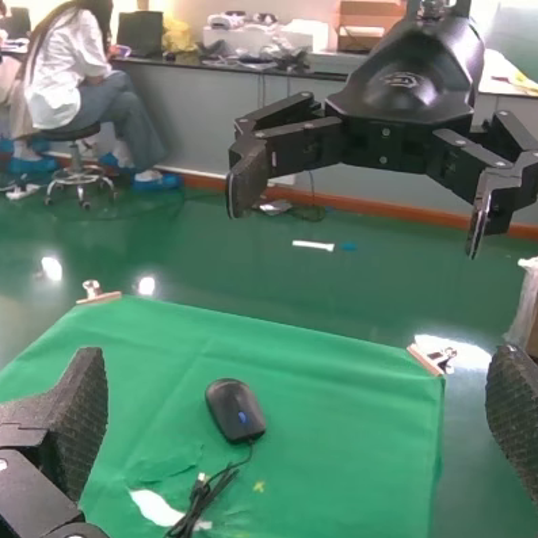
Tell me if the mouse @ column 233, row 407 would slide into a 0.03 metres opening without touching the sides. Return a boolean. False
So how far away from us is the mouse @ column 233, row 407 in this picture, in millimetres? 723 millimetres.
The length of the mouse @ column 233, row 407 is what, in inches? 3.4 inches.
